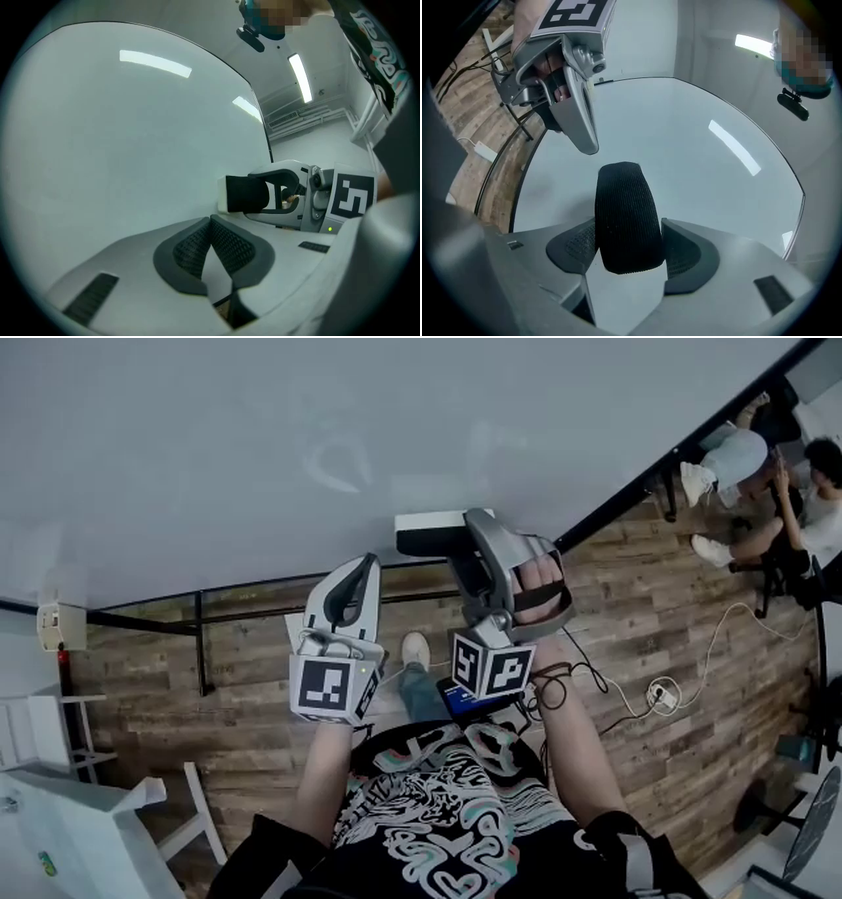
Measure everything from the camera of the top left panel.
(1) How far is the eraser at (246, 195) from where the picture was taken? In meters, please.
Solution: 0.142 m
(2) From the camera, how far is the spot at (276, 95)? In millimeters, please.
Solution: 2035 mm
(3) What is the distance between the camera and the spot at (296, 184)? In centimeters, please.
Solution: 13.0 cm
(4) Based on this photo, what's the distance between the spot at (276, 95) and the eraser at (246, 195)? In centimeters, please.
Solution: 325.4 cm
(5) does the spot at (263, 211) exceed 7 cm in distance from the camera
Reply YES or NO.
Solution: YES
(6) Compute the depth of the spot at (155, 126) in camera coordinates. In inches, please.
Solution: 4.9 in
